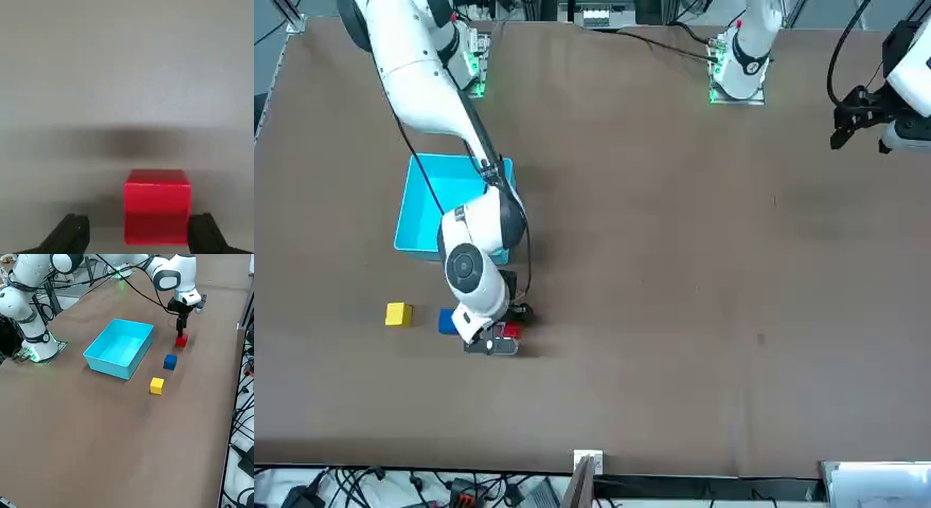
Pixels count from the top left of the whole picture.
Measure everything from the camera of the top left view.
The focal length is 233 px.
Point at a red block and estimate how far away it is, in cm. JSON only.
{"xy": [157, 207], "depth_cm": 16.9}
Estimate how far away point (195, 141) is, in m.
0.213
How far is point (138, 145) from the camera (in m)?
0.213
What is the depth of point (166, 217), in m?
0.170
